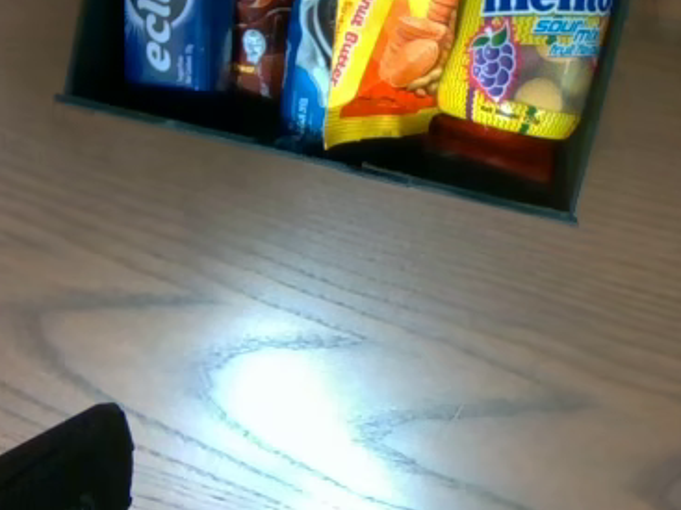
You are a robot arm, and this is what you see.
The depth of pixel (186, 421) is 328 millimeters.
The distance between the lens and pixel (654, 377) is 278 millimeters.
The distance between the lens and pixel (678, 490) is 281 millimeters.
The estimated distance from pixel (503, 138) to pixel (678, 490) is 194 millimeters.
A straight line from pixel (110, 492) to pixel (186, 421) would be 238 millimeters long.
